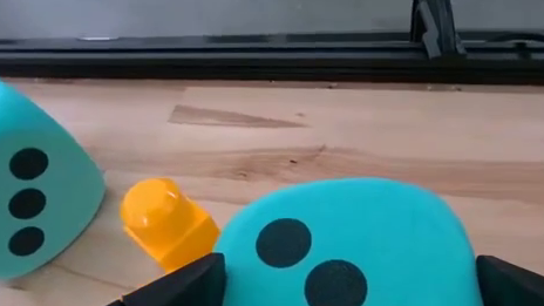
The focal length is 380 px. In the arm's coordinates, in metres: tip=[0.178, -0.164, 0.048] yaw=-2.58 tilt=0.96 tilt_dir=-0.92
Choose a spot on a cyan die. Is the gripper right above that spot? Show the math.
Cyan die: at (345, 291)
Where the gripper would land: (351, 269)
Error right in the picture ~ -0.002 m
Error up in the picture ~ -0.009 m
Picture right, in the arm's axes = (cos(yaw), sin(yaw)) = (cos(-2.58), sin(-2.58)) = (-0.846, -0.533)
Picture up, in the arm's axes = (-sin(yaw), cos(yaw)) = (0.533, -0.846)
Move = error right * picture right + error up * picture up = -0.002 * (-0.846, -0.533) + (-0.009) * (0.533, -0.846) = (-0.003, 0.009) m
Goal = tip + move = (0.178, -0.164) + (-0.003, 0.009) = (0.175, -0.155) m
Distance to move = sqrt((-0.003)**2 + 0.009**2) = 0.009 m
Lined up (within 0.02 m)? 0.009 < 0.02, so yes
